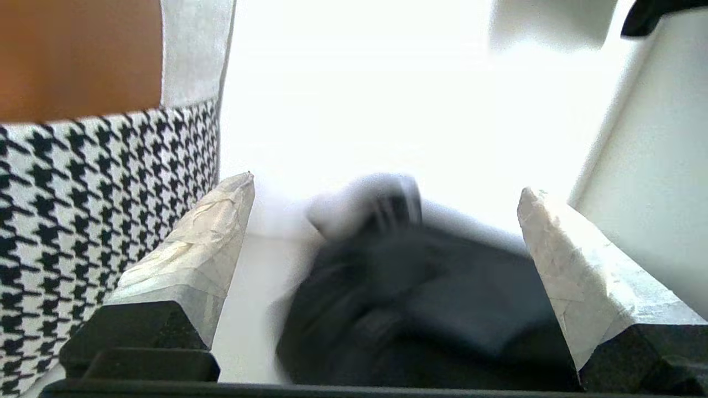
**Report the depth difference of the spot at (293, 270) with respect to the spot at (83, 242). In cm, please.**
25.6

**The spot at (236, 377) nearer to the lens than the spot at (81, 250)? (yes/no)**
No

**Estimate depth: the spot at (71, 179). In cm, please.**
24.6

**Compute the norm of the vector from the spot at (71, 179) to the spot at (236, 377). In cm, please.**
22.0

